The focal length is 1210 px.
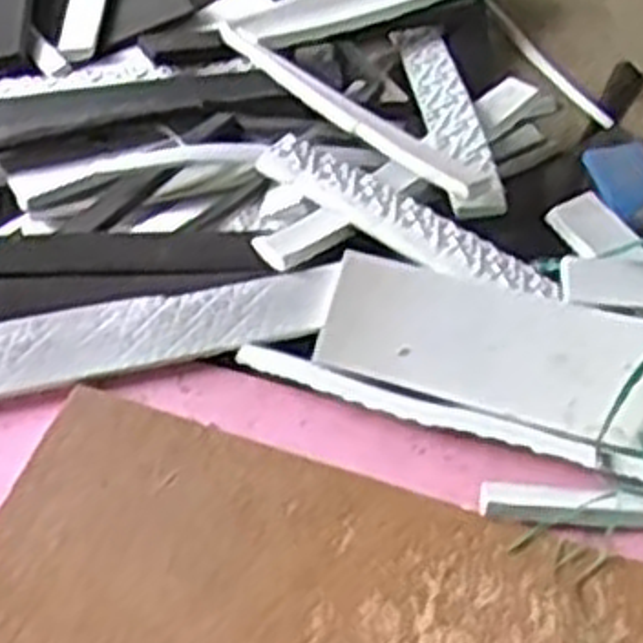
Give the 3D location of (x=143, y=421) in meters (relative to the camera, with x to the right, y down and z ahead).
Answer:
(-0.107, 0.060, 0.752)

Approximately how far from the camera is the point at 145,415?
0.755 m

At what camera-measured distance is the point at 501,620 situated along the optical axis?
0.663 metres

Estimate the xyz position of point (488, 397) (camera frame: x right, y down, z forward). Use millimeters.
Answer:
(105, 47, 748)

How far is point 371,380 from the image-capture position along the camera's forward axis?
760 millimetres

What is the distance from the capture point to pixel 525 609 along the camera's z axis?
666 millimetres

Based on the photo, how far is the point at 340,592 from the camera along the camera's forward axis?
67.9 centimetres

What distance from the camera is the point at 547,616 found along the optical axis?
2.178 ft

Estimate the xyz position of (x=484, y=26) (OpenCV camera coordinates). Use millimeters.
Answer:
(144, -259, 1046)

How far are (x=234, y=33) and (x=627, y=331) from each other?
37.8 centimetres

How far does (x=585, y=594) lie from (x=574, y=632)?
26 millimetres

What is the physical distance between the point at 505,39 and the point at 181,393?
0.466 m

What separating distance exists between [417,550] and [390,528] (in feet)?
0.073

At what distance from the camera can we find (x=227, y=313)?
0.780 meters

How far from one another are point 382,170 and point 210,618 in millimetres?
336

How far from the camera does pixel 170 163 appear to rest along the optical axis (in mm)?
864

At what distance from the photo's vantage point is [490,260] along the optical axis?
79.7cm

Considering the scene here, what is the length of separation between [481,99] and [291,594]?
0.449 metres
